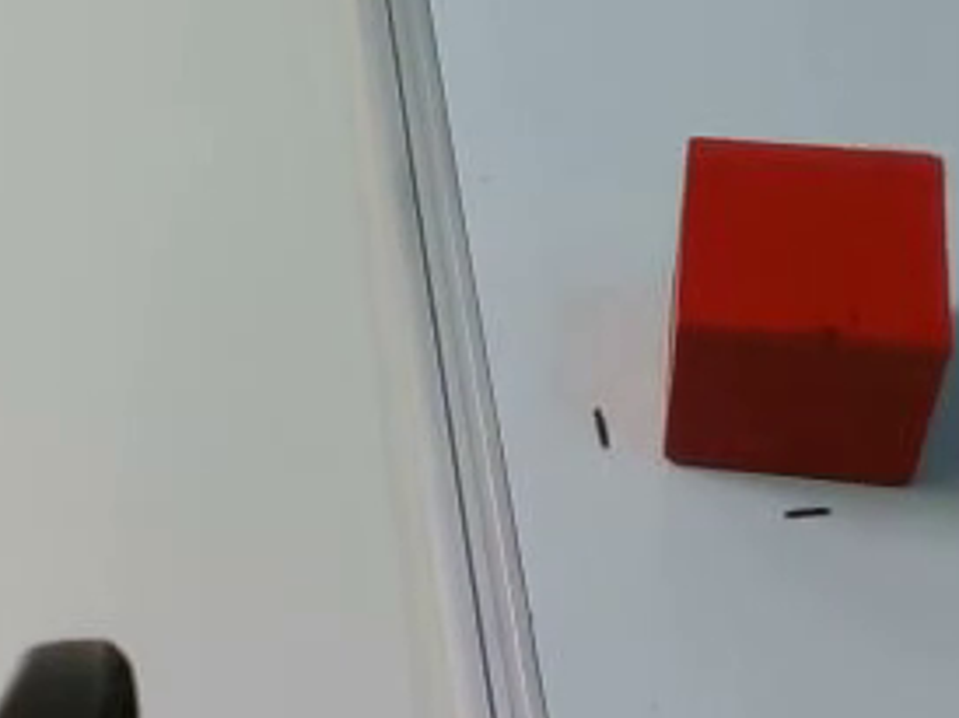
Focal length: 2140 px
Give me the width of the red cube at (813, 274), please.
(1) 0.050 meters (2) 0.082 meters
(1) 0.050 meters

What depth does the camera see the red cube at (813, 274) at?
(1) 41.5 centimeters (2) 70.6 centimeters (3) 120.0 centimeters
(1) 41.5 centimeters

